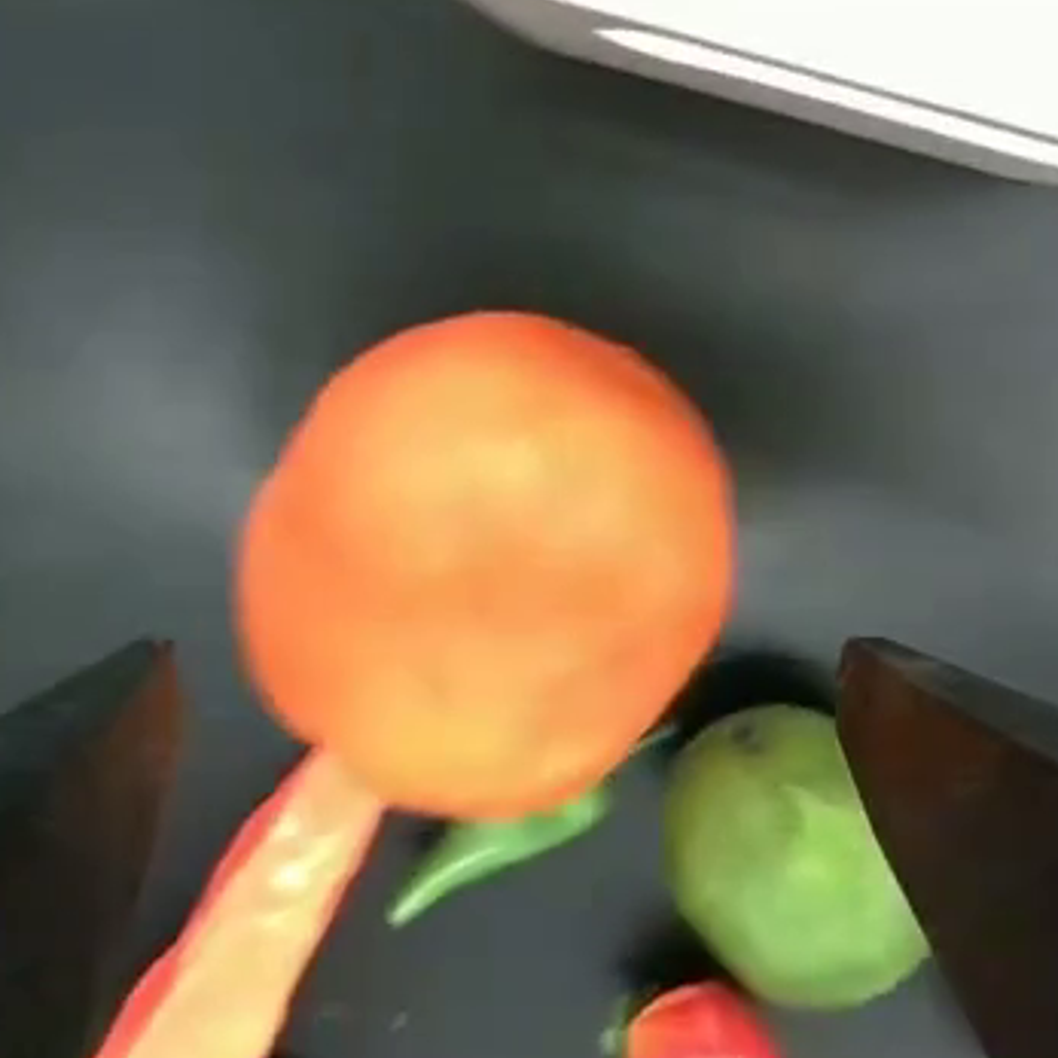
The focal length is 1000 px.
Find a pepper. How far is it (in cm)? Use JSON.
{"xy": [196, 1022], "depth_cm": 20.3}
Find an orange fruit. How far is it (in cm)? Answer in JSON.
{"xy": [489, 547], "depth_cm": 12.7}
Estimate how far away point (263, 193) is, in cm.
18.1
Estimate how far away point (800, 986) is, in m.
0.167
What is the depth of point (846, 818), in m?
0.158
